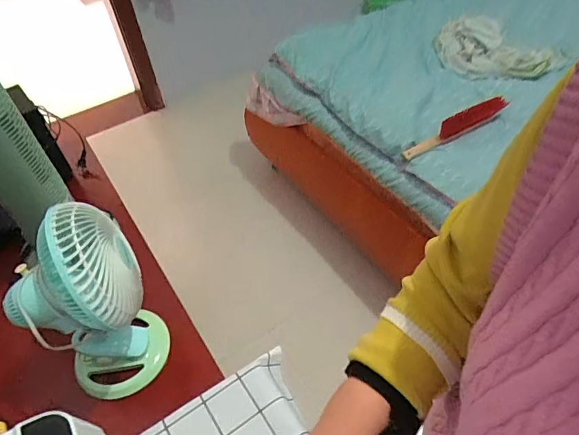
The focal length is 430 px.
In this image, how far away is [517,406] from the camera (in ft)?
0.857

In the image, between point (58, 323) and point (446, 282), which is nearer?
point (446, 282)

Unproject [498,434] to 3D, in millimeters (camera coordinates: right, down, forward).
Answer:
(132, 137, 273)

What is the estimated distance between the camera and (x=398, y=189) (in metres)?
1.310

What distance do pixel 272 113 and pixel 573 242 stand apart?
157.8cm

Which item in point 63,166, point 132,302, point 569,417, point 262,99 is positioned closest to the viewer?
point 569,417

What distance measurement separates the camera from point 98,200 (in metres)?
1.259

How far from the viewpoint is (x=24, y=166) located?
2.544ft

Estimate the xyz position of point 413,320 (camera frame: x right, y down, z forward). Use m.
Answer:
(0.119, 0.099, 0.415)

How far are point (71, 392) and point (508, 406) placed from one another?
1208 mm

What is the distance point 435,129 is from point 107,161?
1.962 meters

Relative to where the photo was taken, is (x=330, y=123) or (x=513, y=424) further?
(x=330, y=123)

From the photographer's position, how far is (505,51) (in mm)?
1713

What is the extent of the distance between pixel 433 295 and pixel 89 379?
68.5 cm

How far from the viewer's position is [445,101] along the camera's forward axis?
5.013ft

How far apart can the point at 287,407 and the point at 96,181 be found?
879 mm

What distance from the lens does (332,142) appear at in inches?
64.17

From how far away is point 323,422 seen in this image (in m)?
0.401

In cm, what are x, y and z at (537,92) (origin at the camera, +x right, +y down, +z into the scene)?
(85.9, -43.2, 149.3)

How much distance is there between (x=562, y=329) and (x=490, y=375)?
6.2 cm

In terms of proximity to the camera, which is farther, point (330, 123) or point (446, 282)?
point (330, 123)

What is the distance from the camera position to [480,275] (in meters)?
0.362

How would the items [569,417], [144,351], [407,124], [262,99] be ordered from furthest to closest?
[262,99] > [407,124] > [144,351] > [569,417]
